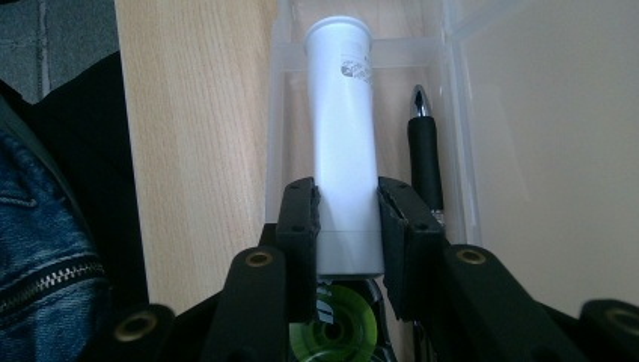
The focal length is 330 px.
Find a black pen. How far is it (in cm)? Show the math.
Position in the image: (422, 130)
Endpoints: (411, 157), (438, 154)
Size in the image = sqrt((438 - 411)**2 + (157 - 154)**2) = 27 px
Physical size ~ 1.1 cm
Distance from the camera = focal length * physical size / size in the image = 330 * 1.1 / 27 = 13.4 cm
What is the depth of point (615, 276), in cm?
12.5
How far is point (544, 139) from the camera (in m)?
0.139
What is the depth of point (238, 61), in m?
0.158
